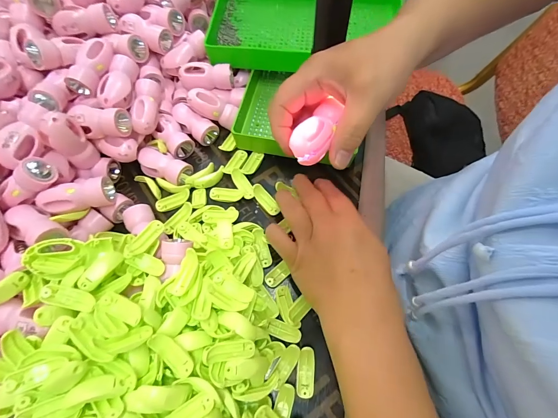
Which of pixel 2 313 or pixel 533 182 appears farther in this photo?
pixel 2 313

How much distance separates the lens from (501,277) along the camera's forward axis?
0.157m

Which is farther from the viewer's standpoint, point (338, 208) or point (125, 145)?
point (125, 145)

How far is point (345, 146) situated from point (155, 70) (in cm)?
27.0

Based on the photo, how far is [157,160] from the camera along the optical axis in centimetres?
34.1

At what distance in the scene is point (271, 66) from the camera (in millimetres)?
372

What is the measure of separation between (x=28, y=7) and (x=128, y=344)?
0.377 meters

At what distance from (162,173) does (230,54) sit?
0.170m

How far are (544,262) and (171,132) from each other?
35.9 cm

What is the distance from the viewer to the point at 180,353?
0.236m

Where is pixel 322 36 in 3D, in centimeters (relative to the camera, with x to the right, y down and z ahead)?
(4.3, -17.1, 28.9)

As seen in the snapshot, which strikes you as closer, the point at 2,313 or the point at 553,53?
the point at 2,313

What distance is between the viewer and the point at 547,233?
0.500ft

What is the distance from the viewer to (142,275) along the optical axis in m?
0.279

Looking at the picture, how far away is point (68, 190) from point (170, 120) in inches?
5.57

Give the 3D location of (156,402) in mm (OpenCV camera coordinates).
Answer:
(-90, 143, 214)

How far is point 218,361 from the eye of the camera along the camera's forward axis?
0.797 ft

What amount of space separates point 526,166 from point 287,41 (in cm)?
33.4

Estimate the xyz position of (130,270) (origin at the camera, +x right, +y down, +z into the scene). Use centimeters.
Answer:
(-14.0, 5.8, 27.5)

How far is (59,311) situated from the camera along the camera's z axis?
233 millimetres

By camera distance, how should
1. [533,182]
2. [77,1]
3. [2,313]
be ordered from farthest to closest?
[77,1]
[2,313]
[533,182]

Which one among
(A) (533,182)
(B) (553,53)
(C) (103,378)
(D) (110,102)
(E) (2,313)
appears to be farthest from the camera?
(B) (553,53)

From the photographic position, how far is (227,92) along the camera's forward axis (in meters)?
0.382
